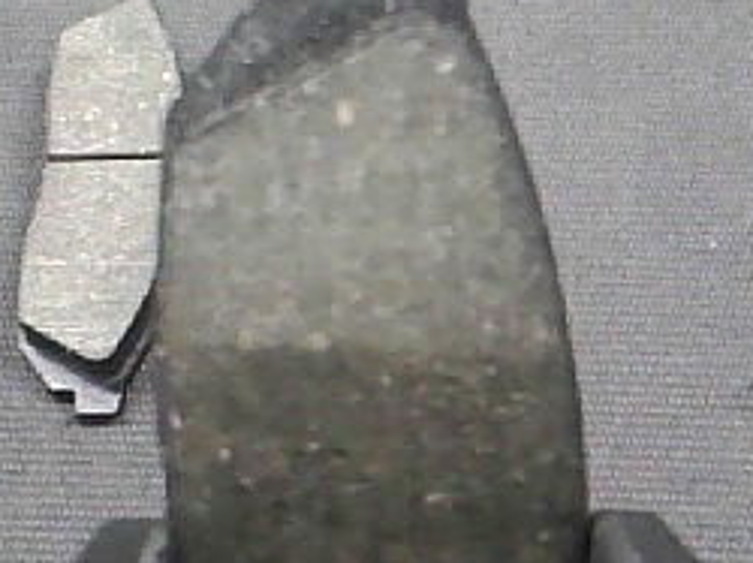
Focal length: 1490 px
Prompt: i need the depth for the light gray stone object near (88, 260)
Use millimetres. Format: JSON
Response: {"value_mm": 327}

